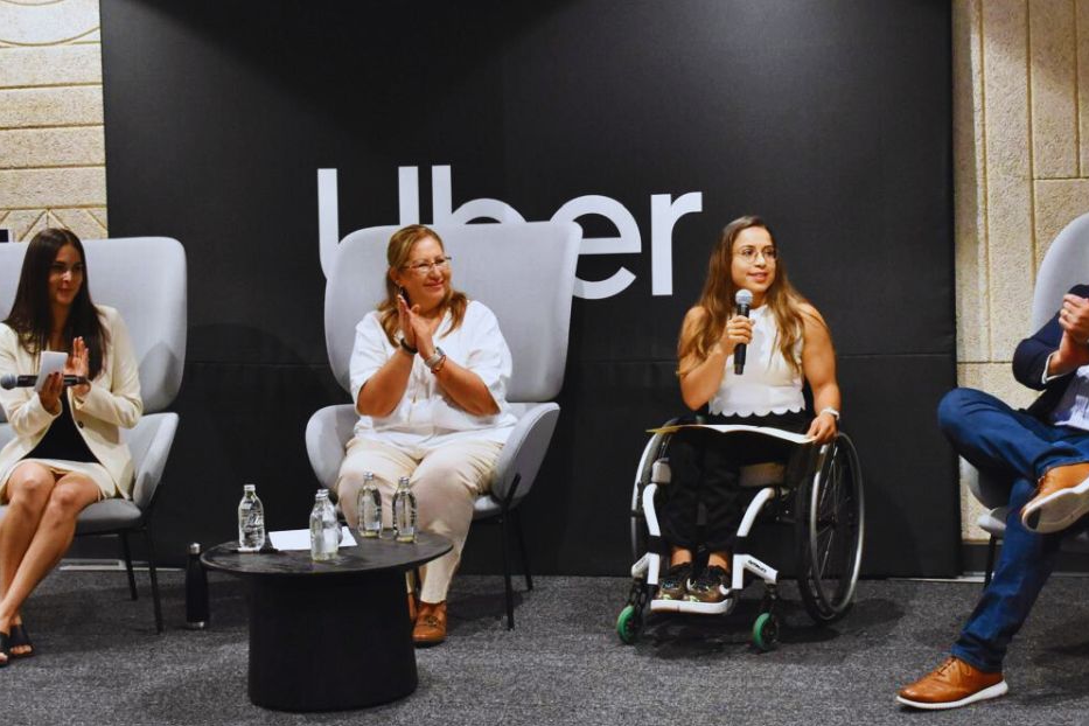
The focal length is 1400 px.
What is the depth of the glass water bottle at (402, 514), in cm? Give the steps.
Edges: (404, 476), (404, 542)
Actual size ≈ 17.1 cm
Apparent size = 542 − 476 = 66 px
Distance from the camera = focal length × actual size ÷ apparent size = 1400 × 17.1 ÷ 66 = 362.7 cm
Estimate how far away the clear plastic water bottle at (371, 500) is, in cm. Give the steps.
Edges: (368, 471), (370, 537)
Actual size ≈ 17.4 cm
Apparent size = √((370 − 368)² + (537 − 471)²) = 66 px
Distance from the camera = focal length × actual size ÷ apparent size = 1400 × 17.4 ÷ 66 = 369.1 cm
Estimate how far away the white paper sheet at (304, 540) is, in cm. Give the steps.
Edges: (270, 542), (354, 537)
Actual size ≈ 21.1 cm
Apparent size = √((354 − 270)² + (542 − 537)²) = 84 px
Distance from the camera = focal length × actual size ÷ apparent size = 1400 × 21.1 ÷ 84 = 351.7 cm
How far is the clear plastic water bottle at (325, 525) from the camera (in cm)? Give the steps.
Edges: (325, 488), (325, 561)
Actual size ≈ 17.1 cm
Apparent size = 561 − 488 = 73 px
Distance from the camera = focal length × actual size ÷ apparent size = 1400 × 17.1 ÷ 73 = 327.9 cm
